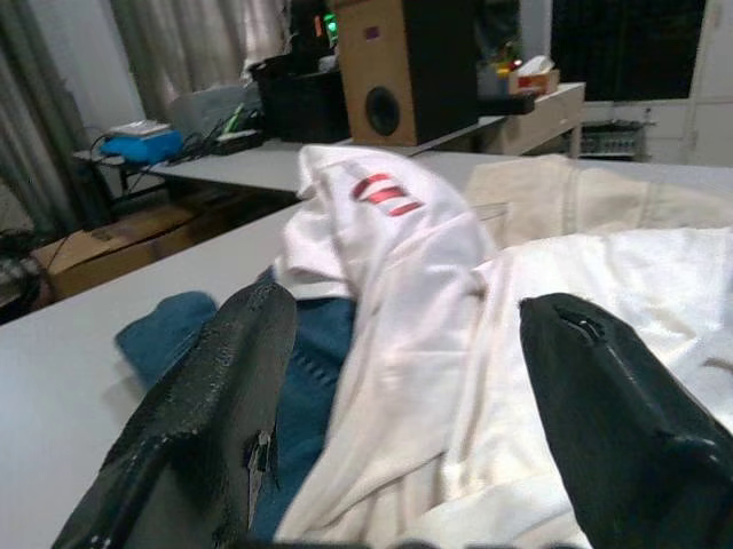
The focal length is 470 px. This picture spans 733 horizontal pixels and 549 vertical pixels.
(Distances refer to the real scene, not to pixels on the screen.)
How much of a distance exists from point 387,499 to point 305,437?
6.0 cm

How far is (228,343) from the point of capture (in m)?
0.07

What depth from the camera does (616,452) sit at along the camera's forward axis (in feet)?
0.22

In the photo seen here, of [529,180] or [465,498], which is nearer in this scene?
[465,498]

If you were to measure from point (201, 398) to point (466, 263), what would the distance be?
7.83 inches

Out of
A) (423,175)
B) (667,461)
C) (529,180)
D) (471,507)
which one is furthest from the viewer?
(529,180)

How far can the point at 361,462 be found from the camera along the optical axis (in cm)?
16.9

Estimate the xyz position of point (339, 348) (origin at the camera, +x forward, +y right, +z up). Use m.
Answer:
(0.221, -0.014, -0.035)

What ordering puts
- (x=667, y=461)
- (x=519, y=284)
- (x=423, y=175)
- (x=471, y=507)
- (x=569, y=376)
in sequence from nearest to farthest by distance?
(x=667, y=461)
(x=569, y=376)
(x=471, y=507)
(x=519, y=284)
(x=423, y=175)

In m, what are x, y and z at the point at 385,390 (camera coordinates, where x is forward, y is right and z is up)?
(0.185, 0.006, -0.046)

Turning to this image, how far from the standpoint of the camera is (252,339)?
7.5 cm

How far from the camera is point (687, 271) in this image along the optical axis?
0.846 ft

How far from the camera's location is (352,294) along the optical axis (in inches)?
9.44

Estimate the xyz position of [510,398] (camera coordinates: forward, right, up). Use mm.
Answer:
(176, 53, -47)

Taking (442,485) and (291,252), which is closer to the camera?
(442,485)

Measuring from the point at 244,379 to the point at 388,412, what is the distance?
0.12 m

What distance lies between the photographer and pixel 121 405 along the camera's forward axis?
0.36 meters

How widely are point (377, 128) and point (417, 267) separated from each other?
3.257 ft

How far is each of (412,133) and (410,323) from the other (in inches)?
37.14

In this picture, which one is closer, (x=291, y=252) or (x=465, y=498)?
(x=465, y=498)

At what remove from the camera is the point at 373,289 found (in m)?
0.23

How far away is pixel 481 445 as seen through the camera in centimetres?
16.6

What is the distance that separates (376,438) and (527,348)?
91mm
